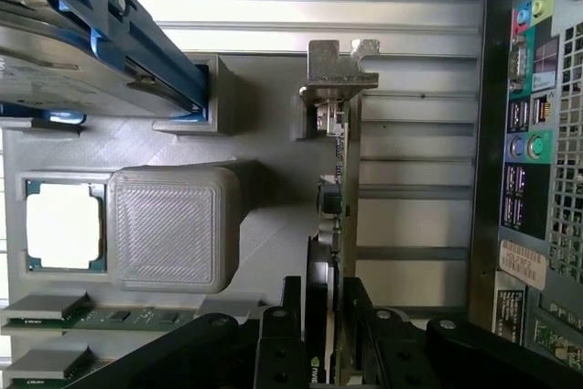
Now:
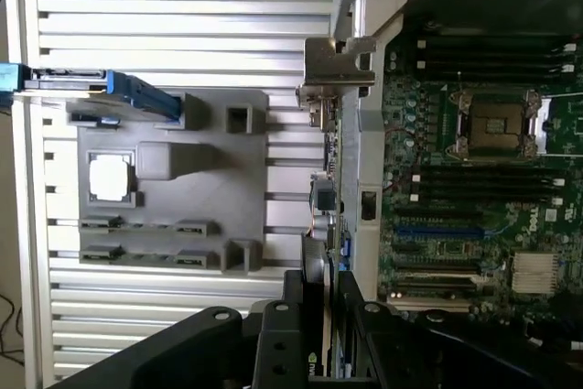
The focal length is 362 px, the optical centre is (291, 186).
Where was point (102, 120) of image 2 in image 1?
[52, 116]
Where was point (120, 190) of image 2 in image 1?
[86, 250]
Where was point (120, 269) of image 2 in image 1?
hidden
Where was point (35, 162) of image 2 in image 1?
out of view
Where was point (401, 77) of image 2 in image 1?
out of view
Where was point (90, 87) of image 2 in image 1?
out of view
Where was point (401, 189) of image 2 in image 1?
out of view
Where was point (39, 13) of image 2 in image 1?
out of view
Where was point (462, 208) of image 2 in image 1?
out of view
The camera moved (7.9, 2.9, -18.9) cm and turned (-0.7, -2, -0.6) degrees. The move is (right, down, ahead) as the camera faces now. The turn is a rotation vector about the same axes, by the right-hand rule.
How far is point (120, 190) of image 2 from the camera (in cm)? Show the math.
Match in image 1: (86, 250)
Lens distortion: small
With the camera's turn undone = (86, 250) rotated by (0.7, 2, 0.6) degrees = (102, 242)
Disparity in y = 242 - 190 = 52 px
Pixels from centre = 242 - 186 = 56 px
Depth = (focal length · move down - pixels from centre · move ahead) / disparity = (362 · 2.9 - 56 · (-18.9)) / 52 = (1049.8 - (-1058.4)) / 52 = 2108.2 / 52 = 40.5 cm
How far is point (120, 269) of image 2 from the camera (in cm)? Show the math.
Match in image 1: hidden, so can't triangulate
Estimated depth ≈ 42.9 cm
